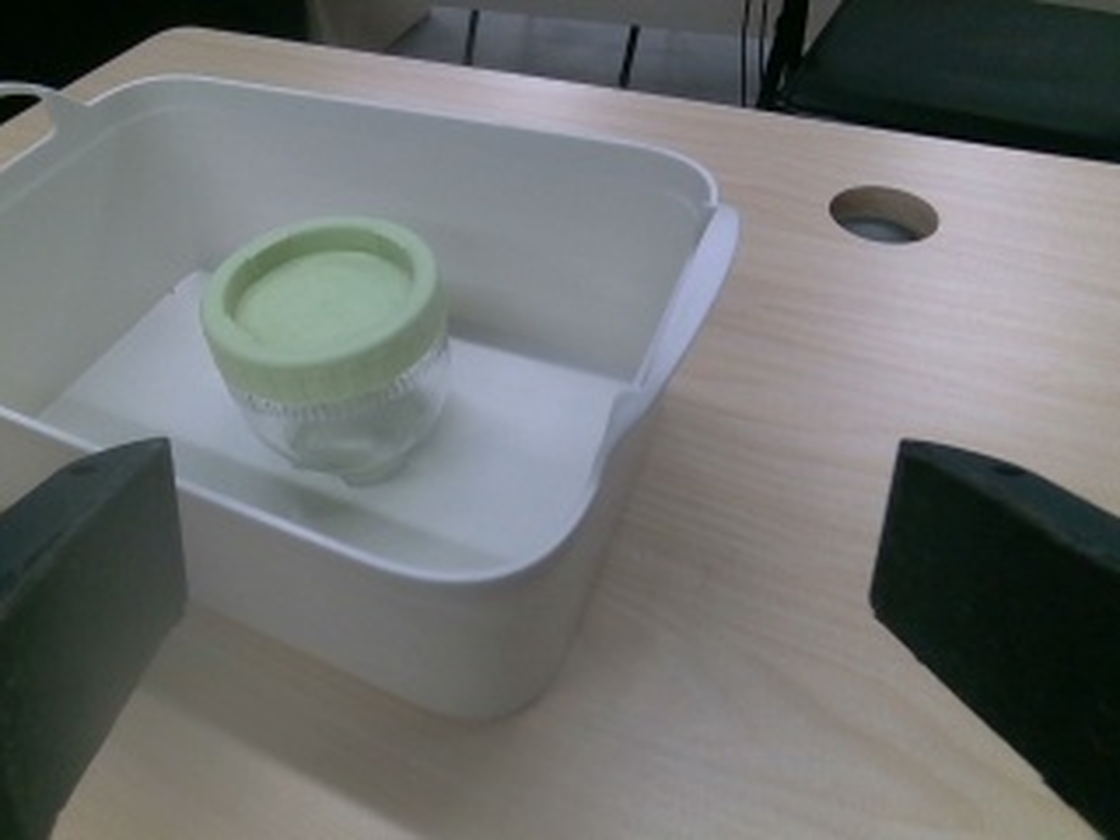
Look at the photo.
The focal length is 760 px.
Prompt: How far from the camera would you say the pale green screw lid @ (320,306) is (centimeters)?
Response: About 25.3 cm.

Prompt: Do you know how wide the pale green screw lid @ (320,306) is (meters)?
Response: About 0.073 m.

